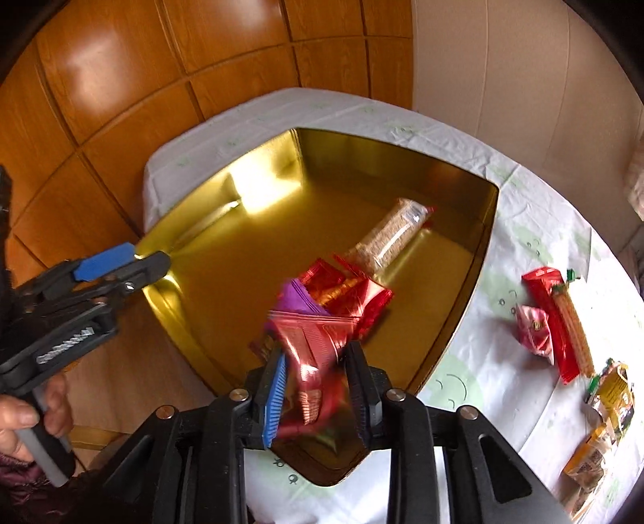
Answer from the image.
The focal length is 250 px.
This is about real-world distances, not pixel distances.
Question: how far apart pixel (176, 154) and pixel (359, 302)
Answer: 21.4 inches.

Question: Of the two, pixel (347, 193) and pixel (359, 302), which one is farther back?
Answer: Pixel (347, 193).

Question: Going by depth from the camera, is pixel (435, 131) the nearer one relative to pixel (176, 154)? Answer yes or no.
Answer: Yes.

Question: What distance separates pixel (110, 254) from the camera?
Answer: 5.9 inches.

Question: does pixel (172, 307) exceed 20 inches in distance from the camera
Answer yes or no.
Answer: No.

